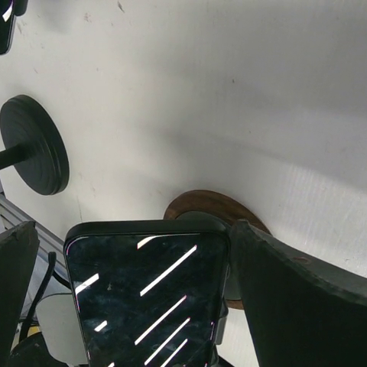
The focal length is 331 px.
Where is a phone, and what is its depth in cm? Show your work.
Location: (147, 299)
Opposite edges: (73, 292), (224, 292)
Size in the image = 224 - 73 = 151 px
Real size: about 7.0 cm
Depth = focal length * real size / size in the image = 331 * 7.0 / 151 = 15.3 cm
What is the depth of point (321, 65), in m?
0.144
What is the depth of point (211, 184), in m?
0.216
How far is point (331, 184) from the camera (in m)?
0.162
